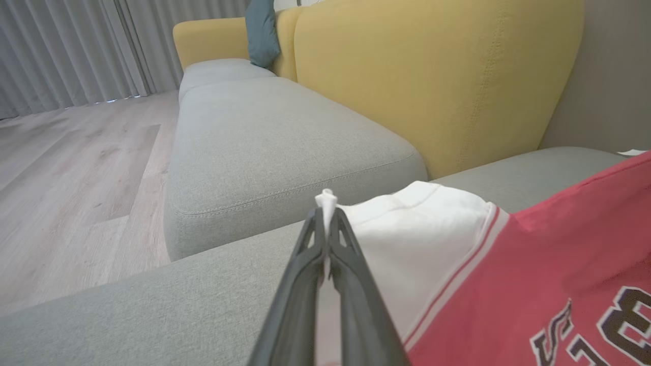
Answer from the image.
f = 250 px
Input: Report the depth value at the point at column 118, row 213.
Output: About 96.1 cm
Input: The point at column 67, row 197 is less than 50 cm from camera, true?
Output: No
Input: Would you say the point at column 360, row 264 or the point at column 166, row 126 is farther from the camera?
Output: The point at column 166, row 126
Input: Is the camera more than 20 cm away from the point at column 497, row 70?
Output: Yes
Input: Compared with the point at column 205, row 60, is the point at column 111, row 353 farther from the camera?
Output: No
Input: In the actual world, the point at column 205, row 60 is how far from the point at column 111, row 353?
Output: About 258.4 cm
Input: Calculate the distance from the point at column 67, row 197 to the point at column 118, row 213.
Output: About 35.8 cm
